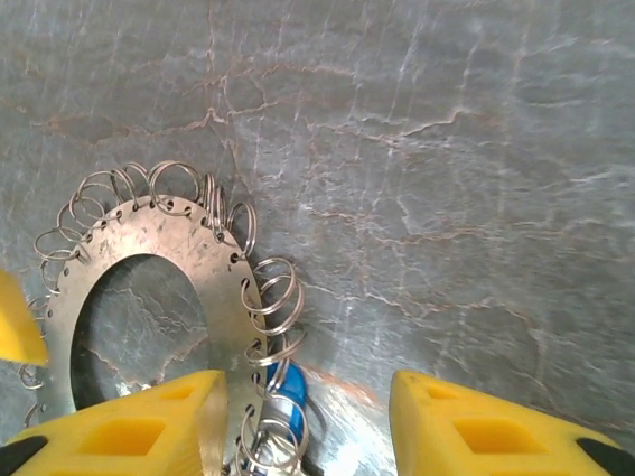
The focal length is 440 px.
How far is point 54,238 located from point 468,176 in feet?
0.723

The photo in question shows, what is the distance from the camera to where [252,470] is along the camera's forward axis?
16.1 cm

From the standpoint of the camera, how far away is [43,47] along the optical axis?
26.7 centimetres

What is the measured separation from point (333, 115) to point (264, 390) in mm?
103

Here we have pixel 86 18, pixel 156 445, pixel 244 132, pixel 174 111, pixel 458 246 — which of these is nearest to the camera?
pixel 156 445

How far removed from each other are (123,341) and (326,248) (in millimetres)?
114

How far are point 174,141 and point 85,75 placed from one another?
90 millimetres

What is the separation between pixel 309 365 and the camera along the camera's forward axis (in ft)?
0.509

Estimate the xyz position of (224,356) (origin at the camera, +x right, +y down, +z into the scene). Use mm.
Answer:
(-35, 45, 165)

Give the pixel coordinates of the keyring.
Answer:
(196, 258)

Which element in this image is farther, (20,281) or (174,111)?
(20,281)

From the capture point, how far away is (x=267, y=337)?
0.519 feet

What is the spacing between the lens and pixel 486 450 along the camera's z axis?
7.4cm

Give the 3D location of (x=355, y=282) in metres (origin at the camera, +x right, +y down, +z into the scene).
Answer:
(0.013, 0.015, 0.150)

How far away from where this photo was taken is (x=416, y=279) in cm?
14.0

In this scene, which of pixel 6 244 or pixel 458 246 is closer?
pixel 458 246

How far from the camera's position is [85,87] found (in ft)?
0.785

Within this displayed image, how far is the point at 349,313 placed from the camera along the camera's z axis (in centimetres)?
15.0
